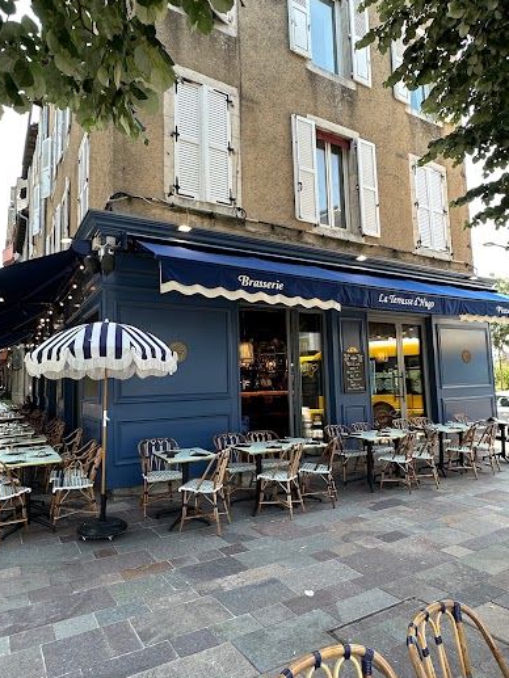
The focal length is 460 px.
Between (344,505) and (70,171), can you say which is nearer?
(344,505)

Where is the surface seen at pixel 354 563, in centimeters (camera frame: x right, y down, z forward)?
(97, 217, 439)

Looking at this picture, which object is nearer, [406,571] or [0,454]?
[406,571]

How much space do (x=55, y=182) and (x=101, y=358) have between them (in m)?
10.6

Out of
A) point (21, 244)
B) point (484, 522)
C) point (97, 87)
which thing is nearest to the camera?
point (97, 87)

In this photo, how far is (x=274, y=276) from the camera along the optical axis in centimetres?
681

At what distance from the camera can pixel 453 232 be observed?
12.0 meters

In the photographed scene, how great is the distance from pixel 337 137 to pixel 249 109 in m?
2.39

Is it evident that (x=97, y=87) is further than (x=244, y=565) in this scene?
No

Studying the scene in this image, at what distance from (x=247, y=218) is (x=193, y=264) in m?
2.56

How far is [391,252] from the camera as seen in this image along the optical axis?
1055 cm

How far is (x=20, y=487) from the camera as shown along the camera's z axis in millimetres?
5553

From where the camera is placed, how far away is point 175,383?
24.2ft

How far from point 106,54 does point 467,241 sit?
11.8 m

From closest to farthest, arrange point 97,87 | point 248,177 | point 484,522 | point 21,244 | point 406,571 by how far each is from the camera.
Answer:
point 97,87
point 406,571
point 484,522
point 248,177
point 21,244

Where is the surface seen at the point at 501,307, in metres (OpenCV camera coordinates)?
(5.18, -0.66, 9.62)

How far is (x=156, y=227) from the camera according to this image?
23.8ft

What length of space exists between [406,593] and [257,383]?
592 cm

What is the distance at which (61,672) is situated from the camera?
9.15ft

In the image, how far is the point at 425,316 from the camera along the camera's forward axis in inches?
442

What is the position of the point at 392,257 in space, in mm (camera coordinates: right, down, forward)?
(3175, -1862, 10553)

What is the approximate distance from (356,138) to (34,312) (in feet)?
28.8

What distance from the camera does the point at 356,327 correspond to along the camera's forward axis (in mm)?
9843
